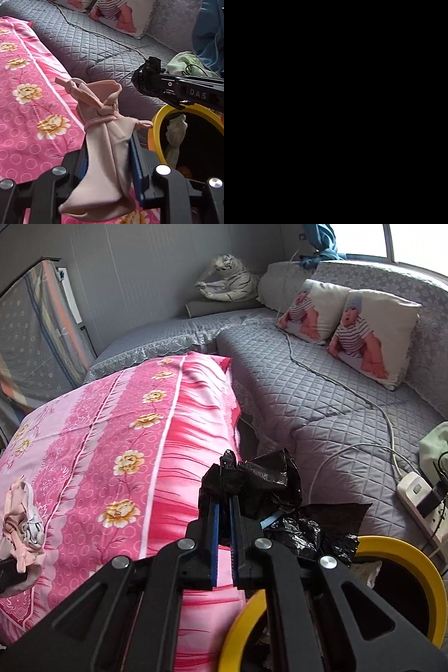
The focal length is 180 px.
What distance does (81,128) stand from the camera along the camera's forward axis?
0.828 feet

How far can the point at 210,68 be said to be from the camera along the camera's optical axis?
66.3cm

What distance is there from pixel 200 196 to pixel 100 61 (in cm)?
62.1

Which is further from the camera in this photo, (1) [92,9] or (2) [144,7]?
(1) [92,9]

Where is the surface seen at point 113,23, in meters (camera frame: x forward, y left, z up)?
(0.906, -0.009, 0.503)

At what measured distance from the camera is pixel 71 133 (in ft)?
0.784

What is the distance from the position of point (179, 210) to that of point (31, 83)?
11.54 inches

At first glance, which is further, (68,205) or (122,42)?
(122,42)

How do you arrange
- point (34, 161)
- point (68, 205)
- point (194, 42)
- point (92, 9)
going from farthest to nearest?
1. point (92, 9)
2. point (194, 42)
3. point (34, 161)
4. point (68, 205)

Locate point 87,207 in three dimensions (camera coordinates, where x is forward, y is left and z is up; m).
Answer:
(0.076, 0.012, -0.047)

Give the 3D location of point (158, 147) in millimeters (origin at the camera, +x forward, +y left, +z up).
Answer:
(299, -83, -63)

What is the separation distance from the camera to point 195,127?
0.431 m

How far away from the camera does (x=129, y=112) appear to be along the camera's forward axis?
58.4cm

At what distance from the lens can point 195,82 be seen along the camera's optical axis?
0.540 feet

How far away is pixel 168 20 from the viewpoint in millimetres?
906

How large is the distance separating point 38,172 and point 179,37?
100.6cm

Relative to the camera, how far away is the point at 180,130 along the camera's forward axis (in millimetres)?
395

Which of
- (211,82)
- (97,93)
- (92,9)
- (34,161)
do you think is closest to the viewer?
(97,93)

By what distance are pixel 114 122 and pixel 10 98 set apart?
212 mm

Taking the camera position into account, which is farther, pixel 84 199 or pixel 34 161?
pixel 34 161

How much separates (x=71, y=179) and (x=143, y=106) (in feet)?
1.623

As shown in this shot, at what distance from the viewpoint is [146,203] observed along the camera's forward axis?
6.9 cm

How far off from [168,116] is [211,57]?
527 mm
